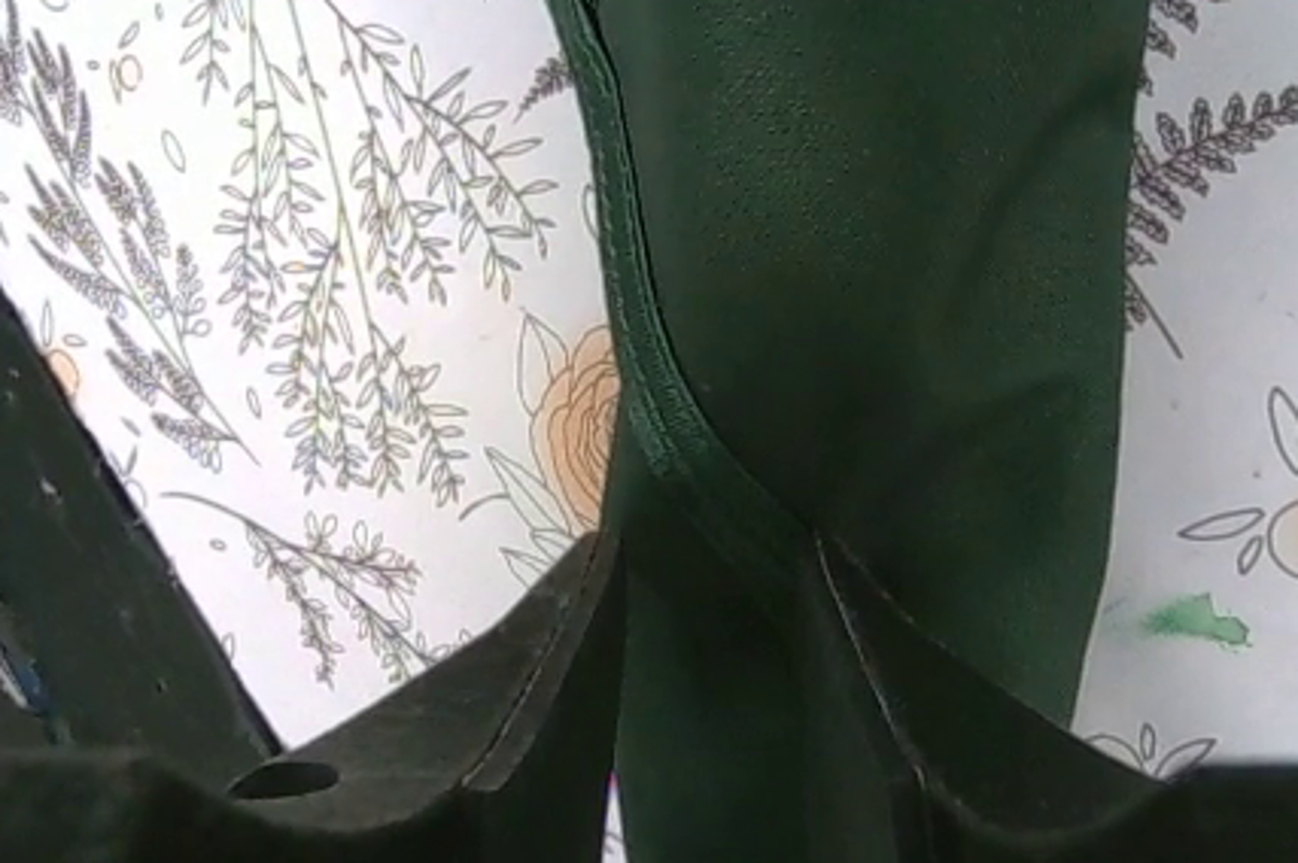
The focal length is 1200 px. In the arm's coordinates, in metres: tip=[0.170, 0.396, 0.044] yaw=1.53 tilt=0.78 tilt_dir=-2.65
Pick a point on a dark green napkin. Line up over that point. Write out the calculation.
Dark green napkin: at (849, 13)
Where the gripper would land: (707, 558)
Gap right in the picture ≈ 0.020 m
Gap up in the picture ≈ 0.063 m
Picture right, in the arm's axes = (cos(yaw), sin(yaw)) = (cos(1.53), sin(1.53)) = (0.041, 0.999)
Picture up, in the arm's axes = (-sin(yaw), cos(yaw)) = (-0.999, 0.041)
Move = gap right × picture right + gap up × picture up = 0.020 × (0.041, 0.999) + 0.063 × (-0.999, 0.041) = (-0.062, 0.023) m
New position = tip + move = (0.170, 0.396) + (-0.062, 0.023) = (0.108, 0.419) m
Distance to move = √((-0.062)² + 0.023²) = 0.066 m
Lined up already (within 0.02 m)? 0.066 ≥ 0.02, so no
